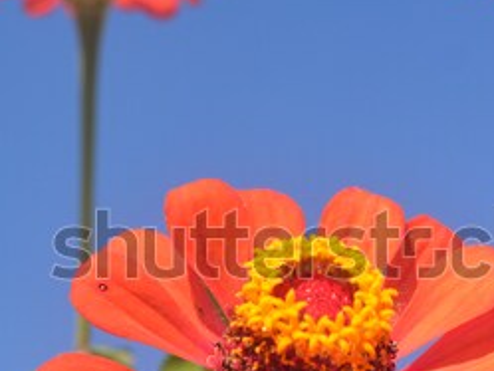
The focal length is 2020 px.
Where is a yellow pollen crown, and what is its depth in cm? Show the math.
Pixel: (294, 314)
Opposite edges: (247, 280), (389, 330)
Span in the image = sqrt((389 - 247)^2 + (330 - 280)^2) = 151 px
True span ≈ 1.9 cm
Distance from the camera = focal length * true span / span in the image = 2020 * 1.9 / 151 = 25.4 cm
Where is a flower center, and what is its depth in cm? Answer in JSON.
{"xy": [308, 358], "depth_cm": 26.0}
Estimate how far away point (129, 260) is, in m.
0.264
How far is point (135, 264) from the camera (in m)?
0.265
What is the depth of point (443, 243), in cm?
26.9
